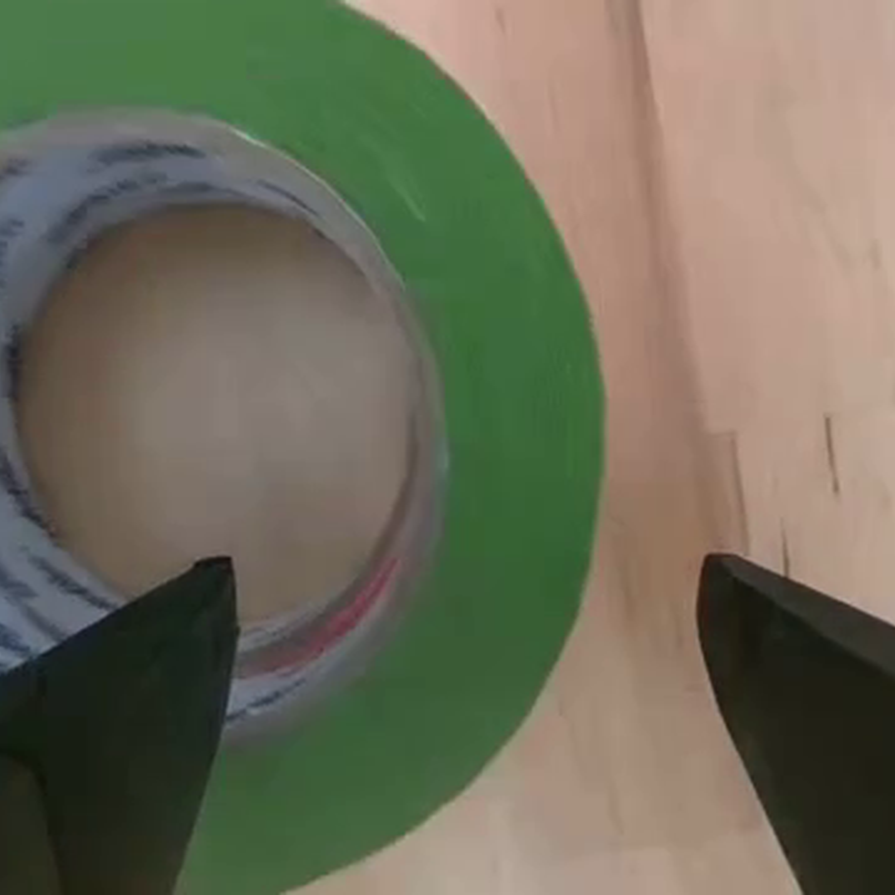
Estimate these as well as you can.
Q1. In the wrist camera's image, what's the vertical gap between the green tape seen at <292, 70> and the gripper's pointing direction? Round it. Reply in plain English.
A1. In the tool frame, the up-or-down offset from the tool line to the green tape seen at <292, 70> is 6 cm up.

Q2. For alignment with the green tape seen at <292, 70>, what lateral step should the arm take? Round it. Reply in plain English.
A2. I need to move sideways to line up with the green tape seen at <292, 70>, and the move is 2 cm left.

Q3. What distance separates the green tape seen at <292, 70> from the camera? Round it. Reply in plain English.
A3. The scene depth at the green tape seen at <292, 70> is 10 cm.

